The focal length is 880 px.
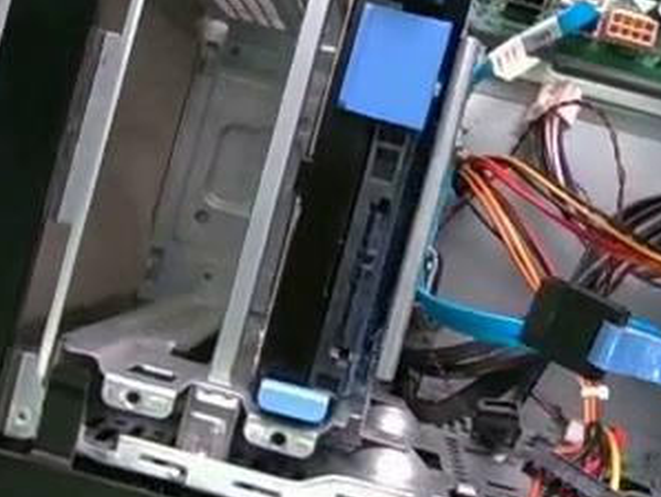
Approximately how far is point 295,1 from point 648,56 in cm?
14.8

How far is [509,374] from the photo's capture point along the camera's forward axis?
0.292 meters

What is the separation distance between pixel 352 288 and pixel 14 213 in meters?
0.079

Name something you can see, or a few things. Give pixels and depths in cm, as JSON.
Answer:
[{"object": "seated blue-framed black disk", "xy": [326, 208], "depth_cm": 21.1}]

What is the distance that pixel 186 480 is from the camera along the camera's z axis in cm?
20.0

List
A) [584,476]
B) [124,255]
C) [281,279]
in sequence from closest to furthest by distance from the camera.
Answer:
1. [584,476]
2. [281,279]
3. [124,255]

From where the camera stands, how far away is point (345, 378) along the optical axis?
21.4 cm

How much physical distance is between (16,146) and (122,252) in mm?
122

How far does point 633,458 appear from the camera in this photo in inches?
13.89

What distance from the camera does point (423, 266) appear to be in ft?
0.727

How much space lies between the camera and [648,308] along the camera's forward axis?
35.4cm

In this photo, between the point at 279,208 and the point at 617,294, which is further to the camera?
the point at 617,294

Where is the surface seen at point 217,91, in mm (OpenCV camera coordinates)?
(-46, -65, 363)

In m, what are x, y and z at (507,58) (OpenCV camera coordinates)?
(0.060, -0.065, 0.294)

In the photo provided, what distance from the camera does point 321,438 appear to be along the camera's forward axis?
0.700 ft

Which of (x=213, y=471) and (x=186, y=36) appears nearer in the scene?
(x=213, y=471)

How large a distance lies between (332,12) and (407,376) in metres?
0.154

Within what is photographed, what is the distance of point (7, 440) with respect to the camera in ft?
0.666
